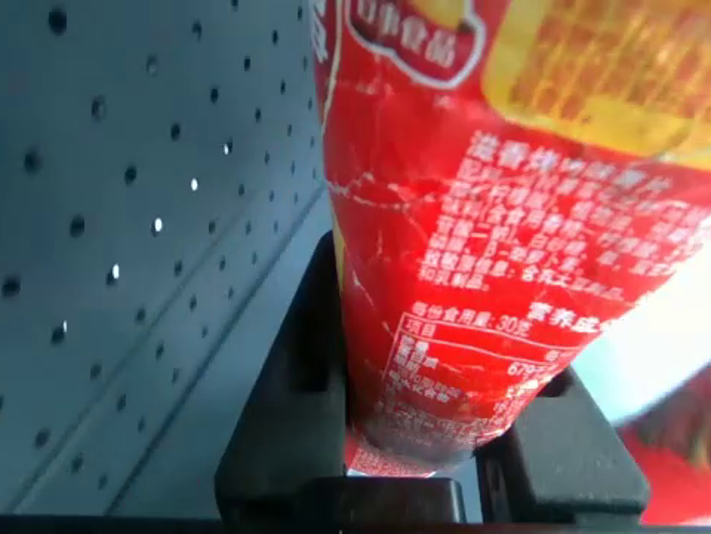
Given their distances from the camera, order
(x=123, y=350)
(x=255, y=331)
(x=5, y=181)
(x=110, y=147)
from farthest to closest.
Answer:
(x=255, y=331)
(x=123, y=350)
(x=110, y=147)
(x=5, y=181)

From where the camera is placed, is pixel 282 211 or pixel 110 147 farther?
pixel 282 211

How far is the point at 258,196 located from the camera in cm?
24.4

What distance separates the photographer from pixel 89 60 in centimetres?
13.1

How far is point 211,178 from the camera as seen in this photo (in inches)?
7.91

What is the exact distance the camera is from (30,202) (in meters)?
0.12

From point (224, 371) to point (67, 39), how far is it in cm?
15.8

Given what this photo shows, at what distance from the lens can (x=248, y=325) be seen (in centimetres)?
25.6

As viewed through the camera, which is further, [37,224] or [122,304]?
[122,304]

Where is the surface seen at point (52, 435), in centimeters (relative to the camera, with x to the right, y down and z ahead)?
(-9.8, 5.5, 15.6)

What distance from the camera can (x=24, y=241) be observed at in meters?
0.13

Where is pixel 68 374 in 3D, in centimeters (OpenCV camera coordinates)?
(-9.2, 3.5, 15.5)

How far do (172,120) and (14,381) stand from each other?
0.10 meters

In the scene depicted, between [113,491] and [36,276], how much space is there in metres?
0.11

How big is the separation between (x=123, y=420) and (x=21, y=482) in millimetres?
43

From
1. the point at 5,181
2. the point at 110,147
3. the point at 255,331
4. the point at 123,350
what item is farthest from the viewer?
the point at 255,331

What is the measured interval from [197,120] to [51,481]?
0.14 metres

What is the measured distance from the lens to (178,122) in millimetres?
173

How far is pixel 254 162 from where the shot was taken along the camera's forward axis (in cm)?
23.2

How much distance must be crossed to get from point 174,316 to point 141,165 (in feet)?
0.23

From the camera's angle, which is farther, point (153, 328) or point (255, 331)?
point (255, 331)

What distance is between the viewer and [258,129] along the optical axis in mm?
227

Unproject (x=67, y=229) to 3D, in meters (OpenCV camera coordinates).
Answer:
(-0.082, -0.011, 0.139)
